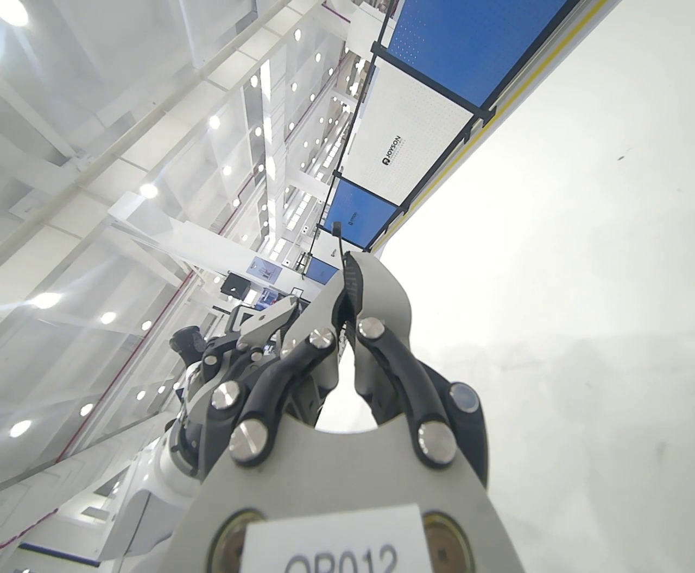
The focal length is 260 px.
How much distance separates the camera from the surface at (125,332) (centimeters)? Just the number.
468
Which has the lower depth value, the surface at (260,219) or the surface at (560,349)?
surface at (560,349)
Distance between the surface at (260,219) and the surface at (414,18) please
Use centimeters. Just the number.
550
